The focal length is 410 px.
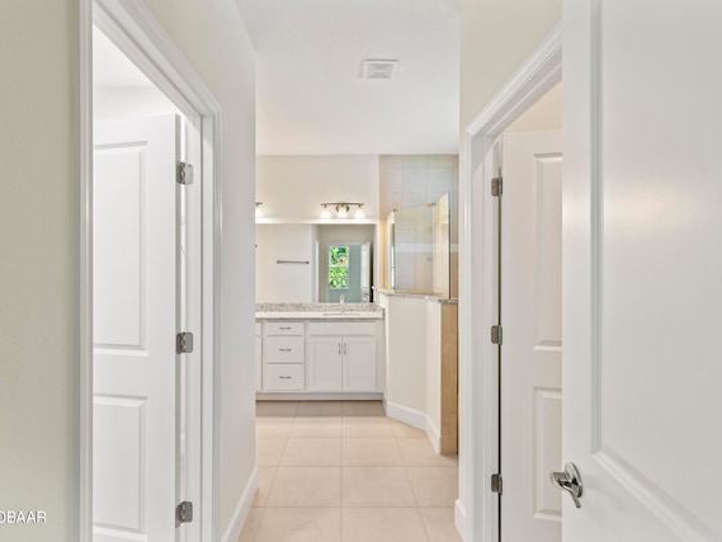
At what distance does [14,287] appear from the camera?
2.21 feet

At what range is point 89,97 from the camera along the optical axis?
2.82ft

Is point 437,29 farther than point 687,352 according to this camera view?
Yes

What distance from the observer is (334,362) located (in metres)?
4.13

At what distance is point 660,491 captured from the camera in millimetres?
621

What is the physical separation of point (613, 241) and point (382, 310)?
356 cm

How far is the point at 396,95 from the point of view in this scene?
3.16 metres

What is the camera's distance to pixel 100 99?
239cm

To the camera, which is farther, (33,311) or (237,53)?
(237,53)

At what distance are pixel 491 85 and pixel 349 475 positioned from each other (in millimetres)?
2387

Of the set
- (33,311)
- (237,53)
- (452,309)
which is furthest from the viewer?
(452,309)

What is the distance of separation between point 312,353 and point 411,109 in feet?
8.05

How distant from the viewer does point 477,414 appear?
75.1 inches

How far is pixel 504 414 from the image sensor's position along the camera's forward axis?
185 centimetres

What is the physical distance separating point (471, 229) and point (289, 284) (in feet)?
9.92

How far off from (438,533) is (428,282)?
2209mm

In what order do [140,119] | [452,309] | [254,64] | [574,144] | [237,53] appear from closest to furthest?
[574,144]
[140,119]
[237,53]
[254,64]
[452,309]

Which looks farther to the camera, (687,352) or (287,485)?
(287,485)

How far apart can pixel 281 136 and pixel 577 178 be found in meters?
3.53

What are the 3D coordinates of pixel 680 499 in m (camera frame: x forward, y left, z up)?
(0.58, -0.44, -0.32)

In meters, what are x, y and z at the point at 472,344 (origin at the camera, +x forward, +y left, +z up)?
(1.92, -0.52, -0.34)

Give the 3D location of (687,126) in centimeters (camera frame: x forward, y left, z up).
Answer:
(56, -44, 19)

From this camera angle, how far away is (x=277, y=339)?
13.5 ft
